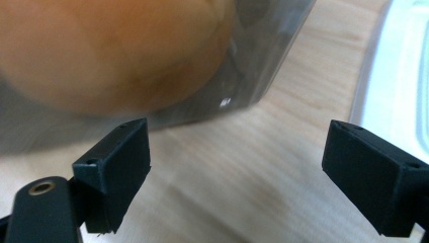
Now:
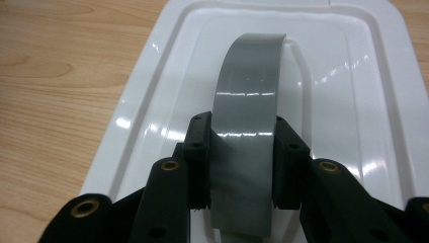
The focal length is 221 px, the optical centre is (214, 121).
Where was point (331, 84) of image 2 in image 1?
out of view
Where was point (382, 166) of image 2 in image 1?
out of view
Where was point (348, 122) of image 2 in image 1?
out of view
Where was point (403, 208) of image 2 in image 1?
out of view
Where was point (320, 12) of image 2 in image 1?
out of view
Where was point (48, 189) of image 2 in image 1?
[309, 88]
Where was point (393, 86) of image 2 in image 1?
out of view
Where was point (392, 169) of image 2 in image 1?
out of view
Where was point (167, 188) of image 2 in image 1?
on the gripper
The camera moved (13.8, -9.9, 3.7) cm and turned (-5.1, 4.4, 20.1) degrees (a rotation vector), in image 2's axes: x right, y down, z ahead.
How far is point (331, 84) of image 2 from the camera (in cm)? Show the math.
In image 1: out of view, so can't triangulate
Estimated depth ≈ 14.2 cm
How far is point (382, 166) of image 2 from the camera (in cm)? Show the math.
In image 1: out of view, so can't triangulate
Estimated depth ≈ 11.7 cm
